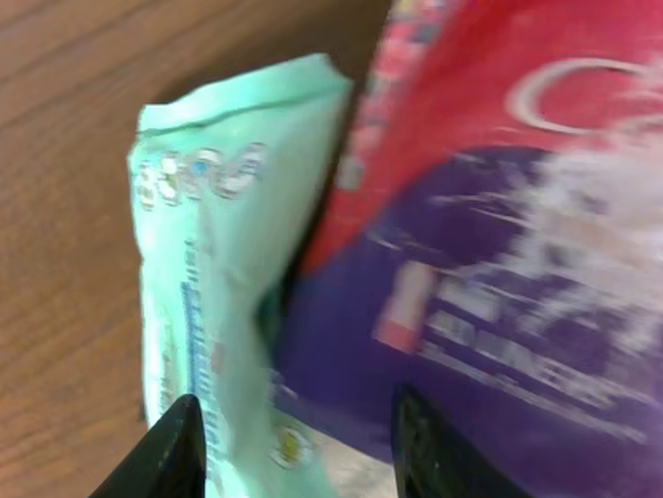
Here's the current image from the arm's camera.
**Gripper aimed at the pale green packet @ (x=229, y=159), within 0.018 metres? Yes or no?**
no

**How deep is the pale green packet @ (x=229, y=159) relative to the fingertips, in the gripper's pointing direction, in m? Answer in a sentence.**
In the pointing direction, the distance still to close between the jaws and the pale green packet @ (x=229, y=159) is 0.058 metres.

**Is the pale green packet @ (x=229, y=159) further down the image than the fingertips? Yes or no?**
No.

